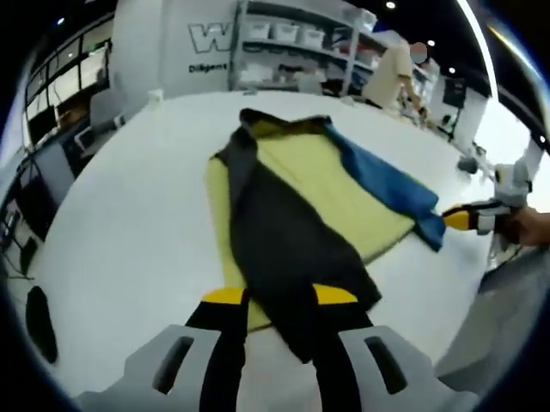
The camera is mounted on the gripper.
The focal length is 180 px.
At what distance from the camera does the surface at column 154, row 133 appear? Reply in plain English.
That's 0.36m.
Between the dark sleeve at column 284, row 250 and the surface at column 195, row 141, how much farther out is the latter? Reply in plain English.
Something like 0.18m.
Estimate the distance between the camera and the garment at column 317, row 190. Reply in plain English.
The depth is 0.24m.
